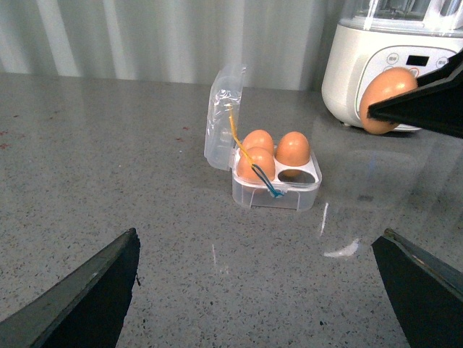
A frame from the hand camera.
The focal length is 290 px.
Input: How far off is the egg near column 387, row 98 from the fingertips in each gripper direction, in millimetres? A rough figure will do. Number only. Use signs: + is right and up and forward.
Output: [110, 13, 141]
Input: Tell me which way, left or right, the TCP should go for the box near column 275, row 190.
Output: right
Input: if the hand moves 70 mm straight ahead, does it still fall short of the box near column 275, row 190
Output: Yes
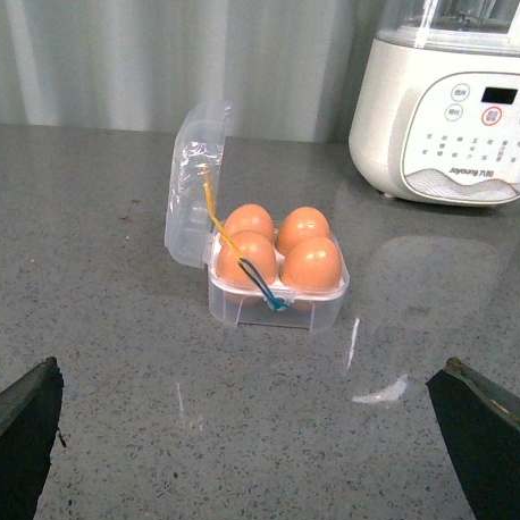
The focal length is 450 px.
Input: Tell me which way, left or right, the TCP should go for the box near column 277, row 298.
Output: right
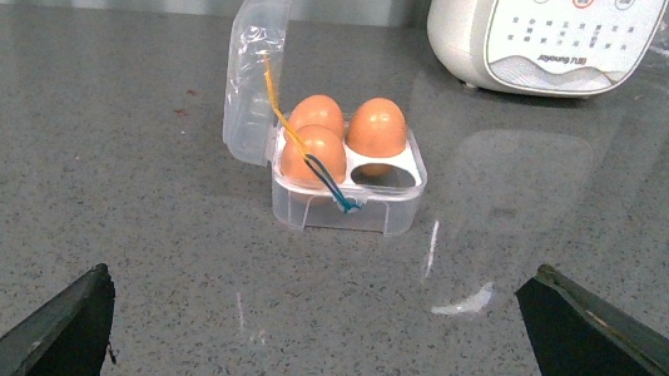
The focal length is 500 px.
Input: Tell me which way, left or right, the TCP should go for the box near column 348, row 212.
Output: right
